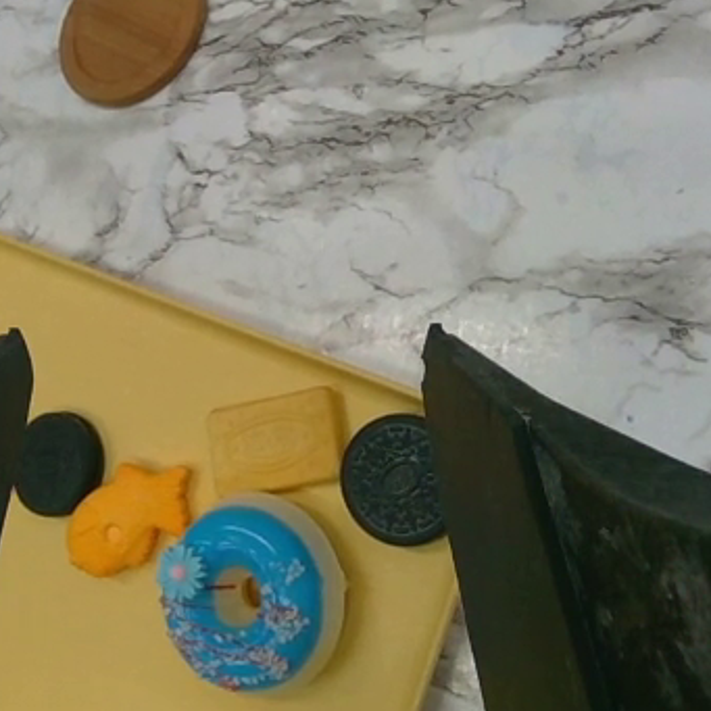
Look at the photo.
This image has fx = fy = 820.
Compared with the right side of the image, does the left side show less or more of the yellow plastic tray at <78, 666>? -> more
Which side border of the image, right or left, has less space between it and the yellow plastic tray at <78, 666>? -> left
